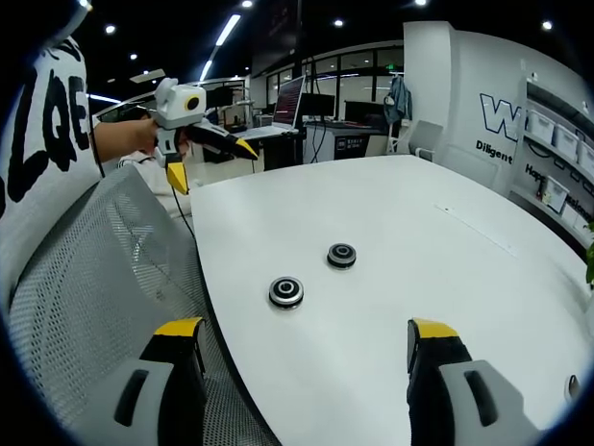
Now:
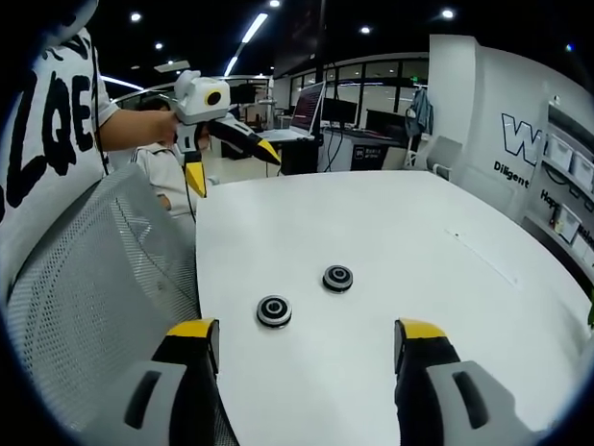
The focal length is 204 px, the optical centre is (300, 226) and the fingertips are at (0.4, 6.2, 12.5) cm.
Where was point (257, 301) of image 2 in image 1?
[268, 283]
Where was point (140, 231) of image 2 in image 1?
[141, 232]
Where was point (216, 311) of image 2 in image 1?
[227, 299]
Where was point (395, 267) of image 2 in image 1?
[394, 243]
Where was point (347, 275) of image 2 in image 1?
[350, 251]
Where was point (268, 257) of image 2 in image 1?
[271, 243]
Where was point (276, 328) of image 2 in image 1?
[290, 308]
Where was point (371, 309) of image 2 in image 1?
[378, 286]
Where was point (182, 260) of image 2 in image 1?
[185, 257]
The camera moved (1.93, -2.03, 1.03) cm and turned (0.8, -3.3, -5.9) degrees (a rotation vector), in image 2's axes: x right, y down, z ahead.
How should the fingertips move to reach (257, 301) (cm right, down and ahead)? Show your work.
In image 1: (268, 283)
Lens distortion: too large to triangulate
Depth by eye ≈ 25.5 cm
Right of the camera ≈ -5.8 cm
Down from the camera ≈ 10.0 cm
From the fingertips = (right, down, depth) - fingertips = (-5.8, 10.0, 25.5) - (0.4, 6.2, 12.5) = (-6.2, 3.8, 13.0) cm
Between the fingers? no
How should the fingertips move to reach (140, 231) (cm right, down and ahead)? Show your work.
In image 1: (141, 232)
Lens distortion: too large to triangulate
Depth by eye ≈ 21.4 cm
Right of the camera ≈ -21.6 cm
Down from the camera ≈ 0.6 cm
From the fingertips = (right, down, depth) - fingertips = (-21.6, 0.6, 21.4) - (0.4, 6.2, 12.5) = (-22.0, -5.6, 8.9) cm
Between the fingers? no
